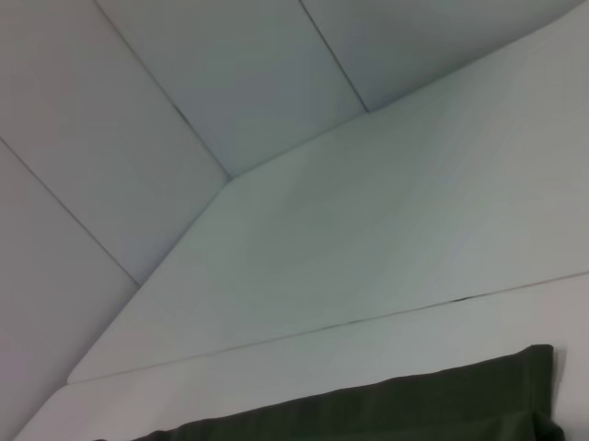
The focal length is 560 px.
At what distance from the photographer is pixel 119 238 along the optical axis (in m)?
1.089

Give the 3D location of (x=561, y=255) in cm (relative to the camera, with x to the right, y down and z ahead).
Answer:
(19.8, 2.4, 42.6)

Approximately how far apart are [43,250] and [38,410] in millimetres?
265

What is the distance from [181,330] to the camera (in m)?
0.771

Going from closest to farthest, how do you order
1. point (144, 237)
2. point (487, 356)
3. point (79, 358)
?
point (487, 356) → point (79, 358) → point (144, 237)

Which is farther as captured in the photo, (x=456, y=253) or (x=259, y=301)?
(x=259, y=301)

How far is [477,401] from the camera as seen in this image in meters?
0.362

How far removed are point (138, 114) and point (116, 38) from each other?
165 millimetres

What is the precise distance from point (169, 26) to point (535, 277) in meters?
0.937

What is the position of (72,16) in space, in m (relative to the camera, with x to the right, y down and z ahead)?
(-0.451, -0.411, 1.117)

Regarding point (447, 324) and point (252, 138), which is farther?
point (252, 138)

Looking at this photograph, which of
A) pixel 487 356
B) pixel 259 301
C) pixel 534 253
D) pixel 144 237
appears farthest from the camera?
pixel 144 237

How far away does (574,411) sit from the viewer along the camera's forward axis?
316 mm

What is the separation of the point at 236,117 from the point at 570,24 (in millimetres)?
663

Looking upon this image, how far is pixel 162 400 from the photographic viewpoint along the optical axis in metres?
0.640

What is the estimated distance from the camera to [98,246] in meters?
1.054

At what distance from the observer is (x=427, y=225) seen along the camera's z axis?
0.587 metres

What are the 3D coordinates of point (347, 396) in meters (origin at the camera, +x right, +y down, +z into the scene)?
(0.038, 0.136, 0.441)

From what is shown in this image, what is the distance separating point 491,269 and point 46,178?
829 millimetres

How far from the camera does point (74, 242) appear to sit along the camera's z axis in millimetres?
1020

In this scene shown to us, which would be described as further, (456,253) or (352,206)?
(352,206)

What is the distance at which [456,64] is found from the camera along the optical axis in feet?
3.084

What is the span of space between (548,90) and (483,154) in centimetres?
12.4
